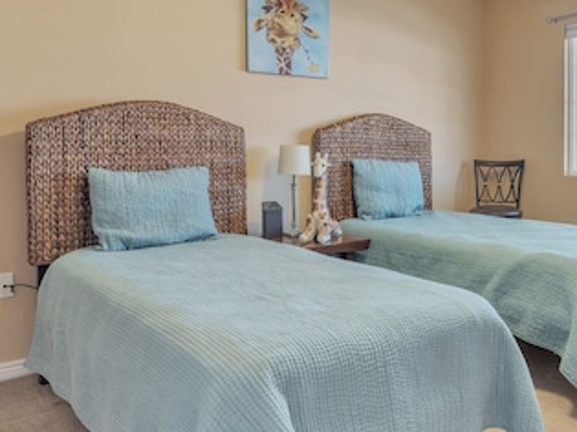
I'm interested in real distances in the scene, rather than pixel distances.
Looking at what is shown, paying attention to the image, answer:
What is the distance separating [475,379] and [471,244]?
1168mm

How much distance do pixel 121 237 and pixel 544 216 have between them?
3140mm

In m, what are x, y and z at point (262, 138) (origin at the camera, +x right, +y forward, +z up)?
(-0.14, 3.62, 0.50)

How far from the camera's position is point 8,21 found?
2881 mm

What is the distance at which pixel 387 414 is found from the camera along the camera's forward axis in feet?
4.93

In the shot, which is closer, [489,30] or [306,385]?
[306,385]

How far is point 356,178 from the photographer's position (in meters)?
3.82

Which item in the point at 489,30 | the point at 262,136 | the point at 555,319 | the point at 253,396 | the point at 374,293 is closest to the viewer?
the point at 253,396

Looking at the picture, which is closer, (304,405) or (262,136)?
(304,405)

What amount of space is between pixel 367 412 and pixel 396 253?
1.74m

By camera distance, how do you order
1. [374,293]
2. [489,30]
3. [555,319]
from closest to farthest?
[374,293]
[555,319]
[489,30]

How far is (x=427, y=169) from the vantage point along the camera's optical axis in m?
4.28

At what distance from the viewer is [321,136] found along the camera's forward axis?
3772 mm

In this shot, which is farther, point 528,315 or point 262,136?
point 262,136

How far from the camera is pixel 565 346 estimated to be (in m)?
2.18

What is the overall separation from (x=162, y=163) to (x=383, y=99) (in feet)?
5.76

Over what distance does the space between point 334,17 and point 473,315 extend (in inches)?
107

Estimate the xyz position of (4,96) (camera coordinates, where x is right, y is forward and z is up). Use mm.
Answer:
(-1303, 2919, 584)

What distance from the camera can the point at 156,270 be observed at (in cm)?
234

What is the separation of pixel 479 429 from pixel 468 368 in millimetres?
207

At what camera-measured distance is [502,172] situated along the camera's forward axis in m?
4.49

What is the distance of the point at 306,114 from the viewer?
3768 millimetres

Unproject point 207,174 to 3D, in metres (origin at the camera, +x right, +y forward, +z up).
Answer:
(-0.41, 3.19, 0.24)
